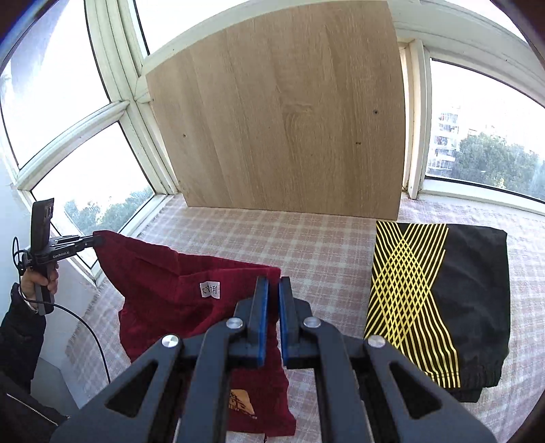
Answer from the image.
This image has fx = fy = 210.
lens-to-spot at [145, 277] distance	5.6 inches
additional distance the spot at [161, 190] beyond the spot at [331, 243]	11.6 inches
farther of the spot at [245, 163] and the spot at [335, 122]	The spot at [245, 163]
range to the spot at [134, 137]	20.4 inches
